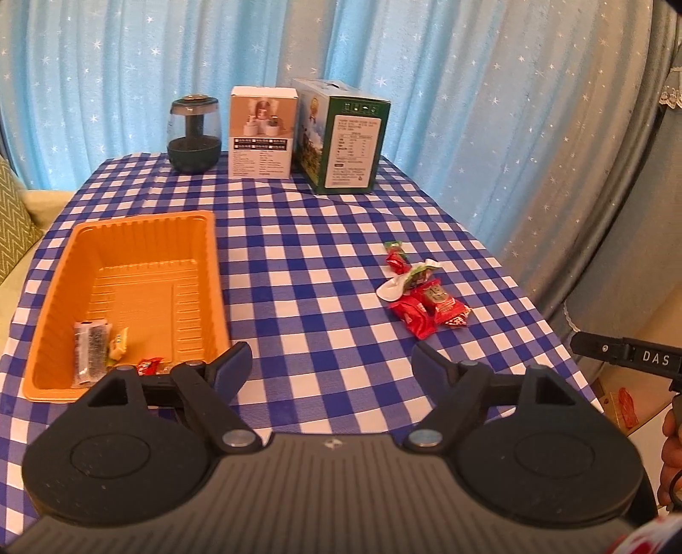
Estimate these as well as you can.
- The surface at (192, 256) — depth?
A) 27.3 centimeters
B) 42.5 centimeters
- B) 42.5 centimeters
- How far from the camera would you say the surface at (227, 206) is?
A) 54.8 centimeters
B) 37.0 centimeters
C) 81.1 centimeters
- A) 54.8 centimeters
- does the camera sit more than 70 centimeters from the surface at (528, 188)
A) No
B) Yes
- B) Yes
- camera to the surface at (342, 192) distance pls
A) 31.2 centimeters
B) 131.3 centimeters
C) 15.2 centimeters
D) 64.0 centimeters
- D) 64.0 centimeters
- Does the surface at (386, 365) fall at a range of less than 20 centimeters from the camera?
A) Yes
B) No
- B) No
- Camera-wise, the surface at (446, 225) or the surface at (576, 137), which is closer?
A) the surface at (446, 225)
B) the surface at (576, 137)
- A) the surface at (446, 225)
